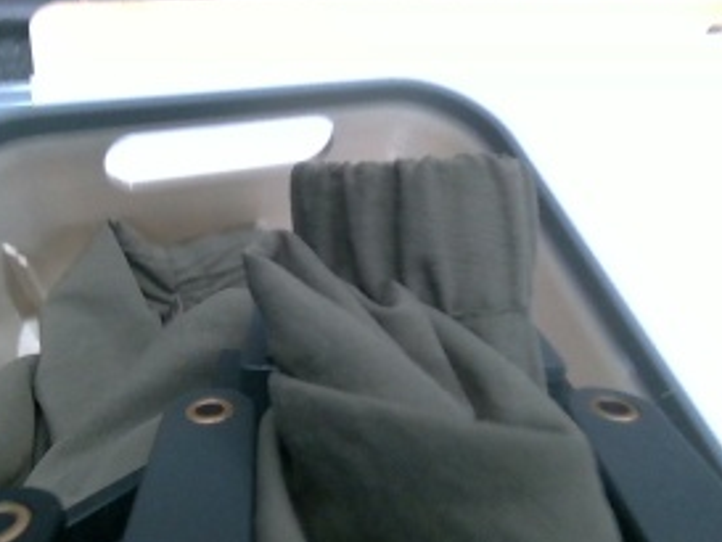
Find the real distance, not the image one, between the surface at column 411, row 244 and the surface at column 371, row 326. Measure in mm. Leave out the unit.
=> 16
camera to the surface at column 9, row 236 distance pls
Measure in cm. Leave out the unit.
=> 18.4
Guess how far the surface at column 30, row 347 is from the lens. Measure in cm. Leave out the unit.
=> 20.8
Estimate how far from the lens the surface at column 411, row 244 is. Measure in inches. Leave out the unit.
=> 3.8
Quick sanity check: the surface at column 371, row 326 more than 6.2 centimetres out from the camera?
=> yes
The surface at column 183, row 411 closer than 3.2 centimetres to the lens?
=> no
